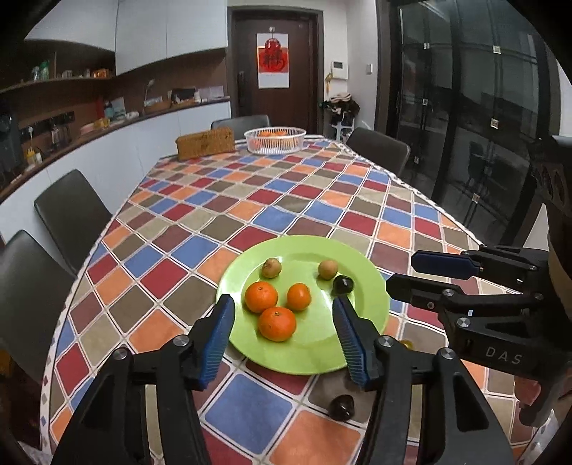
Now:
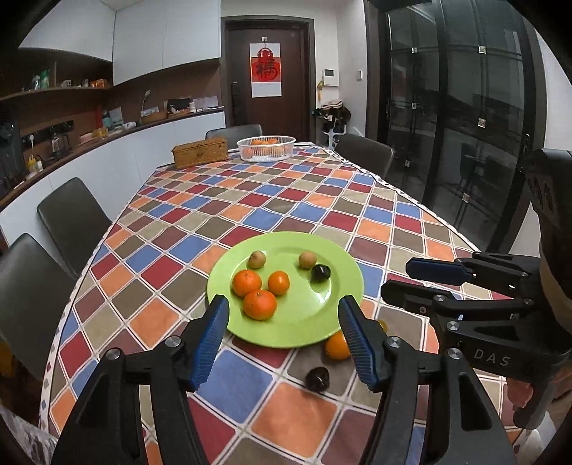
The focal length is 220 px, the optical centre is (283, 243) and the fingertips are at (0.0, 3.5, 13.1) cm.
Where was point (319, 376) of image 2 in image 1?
[343, 404]
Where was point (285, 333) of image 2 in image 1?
[305, 357]
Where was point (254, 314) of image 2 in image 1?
[270, 335]
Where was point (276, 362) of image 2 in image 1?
[296, 388]
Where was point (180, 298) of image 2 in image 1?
[184, 310]
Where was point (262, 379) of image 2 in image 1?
[280, 407]
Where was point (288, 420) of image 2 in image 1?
[309, 450]
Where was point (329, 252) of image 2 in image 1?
[350, 261]
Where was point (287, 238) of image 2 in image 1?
[303, 243]
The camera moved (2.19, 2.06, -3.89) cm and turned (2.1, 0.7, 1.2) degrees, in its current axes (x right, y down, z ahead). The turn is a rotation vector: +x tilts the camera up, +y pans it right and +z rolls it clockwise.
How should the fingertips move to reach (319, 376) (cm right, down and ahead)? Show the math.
Same point in image 1: (343, 404)
Lens distortion: too large to triangulate
Depth by eye ≈ 18.9 cm
Right of the camera ≈ 3.5 cm
Down from the camera ≈ 13.3 cm
Offset = (right, down, depth) − fingertips = (3.5, 13.3, 18.9) − (0.0, 3.5, 13.1) = (3.5, 9.8, 5.8) cm
Would the fingertips close on that exact spot? no
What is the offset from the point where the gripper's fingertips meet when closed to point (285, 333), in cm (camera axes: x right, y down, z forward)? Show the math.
Same point in image 1: (305, 357)
Lens distortion: too large to triangulate
Depth by eye ≈ 24.0 cm
Right of the camera ≈ 0.2 cm
Down from the camera ≈ 10.5 cm
Offset = (right, down, depth) − fingertips = (0.2, 10.5, 24.0) − (0.0, 3.5, 13.1) = (0.2, 7.0, 10.9) cm
Would the fingertips close on that exact spot? no
